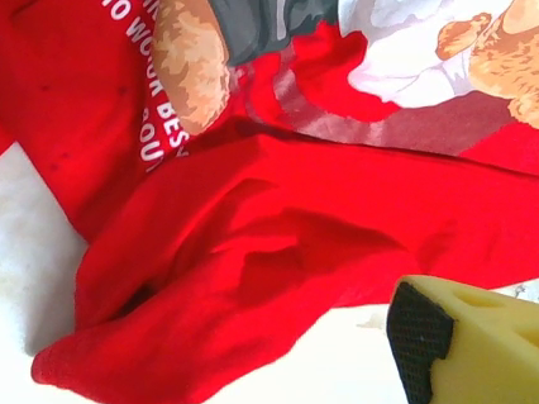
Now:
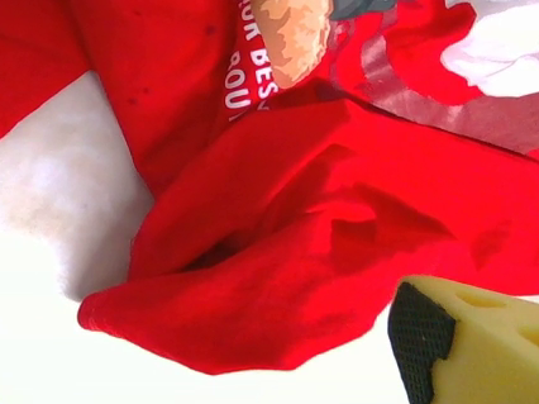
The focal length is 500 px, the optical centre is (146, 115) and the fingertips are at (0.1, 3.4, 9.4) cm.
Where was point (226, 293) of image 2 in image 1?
[140, 338]
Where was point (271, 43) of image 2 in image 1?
[174, 96]
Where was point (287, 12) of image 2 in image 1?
[185, 65]
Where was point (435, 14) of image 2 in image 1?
[333, 44]
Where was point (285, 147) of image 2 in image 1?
[195, 191]
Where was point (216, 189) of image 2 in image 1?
[139, 238]
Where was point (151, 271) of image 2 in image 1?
[86, 322]
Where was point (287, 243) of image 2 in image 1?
[192, 285]
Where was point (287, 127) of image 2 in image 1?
[198, 170]
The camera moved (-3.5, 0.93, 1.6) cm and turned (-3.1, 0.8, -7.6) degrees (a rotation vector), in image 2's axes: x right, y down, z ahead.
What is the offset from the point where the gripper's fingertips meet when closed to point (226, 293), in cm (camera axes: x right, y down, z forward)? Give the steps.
In image 1: (140, 338)
Lens distortion: small
Corrected for the turn = (140, 338) rotated by (3.1, -0.8, 7.6) degrees = (106, 303)
Disparity in x = 106 - 226 = -120 px
Pixels from centre = 106 - 146 = -40 px
Depth = (focal length * move right - pixels from centre * move ahead) / disparity = (500 * (-3.5) - (-40) * 1.6) / (-120) = (-1750 - (-64)) / (-120) = -1686 / (-120) = 14.1 cm
Right of the camera = (x - centre x) * depth / focal length = (226 - 146) * 14.1 / 500 = 2.3 cm
Down from the camera = (y - centre y) * depth / focal length = (293 - 115) * 14.1 / 500 = 5.0 cm
Offset = (right, down, depth) - fingertips = (2.3, 5.0, 14.1) - (0.1, 3.4, 9.4) = (2.2, 1.6, 4.7) cm
Between the fingers? no
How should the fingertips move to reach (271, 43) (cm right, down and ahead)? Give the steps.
In image 1: (174, 96)
Lens distortion: small
Corrected for the turn = (174, 96) rotated by (3.1, -0.8, 7.6) degrees = (171, 72)
Disparity in x = 171 - 271 = -100 px
Pixels from centre = 171 - 146 = 25 px
Depth = (focal length * move right - pixels from centre * move ahead) / disparity = (500 * (-3.5) - 25 * 1.6) / (-100) = (-1750 - 40) / (-100) = -1790 / (-100) = 17.9 cm
Right of the camera = (x - centre x) * depth / focal length = (271 - 146) * 17.9 / 500 = 4.5 cm
Down from the camera = (y - centre y) * depth / focal length = (43 - 115) * 17.9 / 500 = -2.6 cm
Offset = (right, down, depth) - fingertips = (4.5, -2.6, 17.9) - (0.1, 3.4, 9.4) = (4.4, -6.0, 8.5) cm
Between the fingers? no
